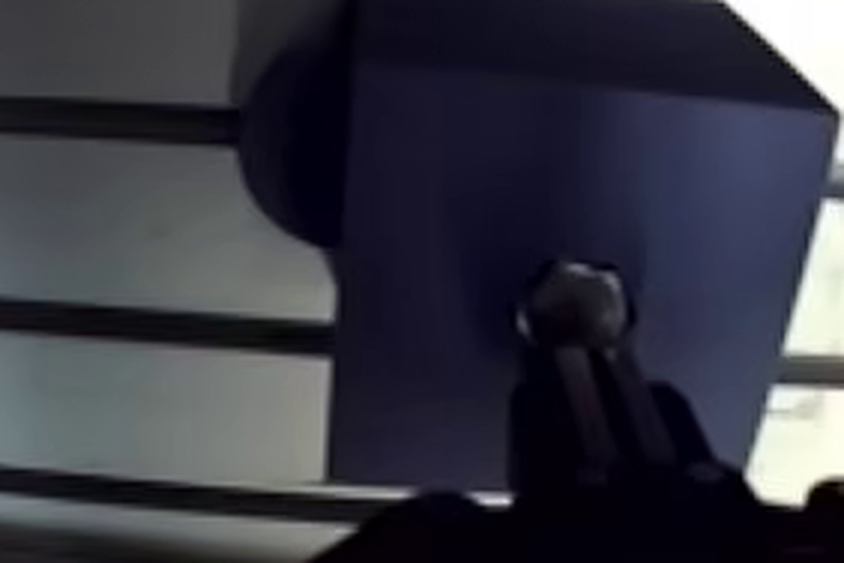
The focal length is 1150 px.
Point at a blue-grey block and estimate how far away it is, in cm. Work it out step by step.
Position in the image: (588, 127)
Opposite edges: (342, 227), (809, 234)
Apparent size = √((809 - 342)² + (234 - 227)²) = 467 px
Actual size ≈ 7.2 cm
Distance = focal length · actual size / apparent size = 1150 · 7.2 / 467 = 17.7 cm
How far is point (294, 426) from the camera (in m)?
0.27
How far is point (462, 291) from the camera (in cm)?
17.5
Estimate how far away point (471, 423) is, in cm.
18.5
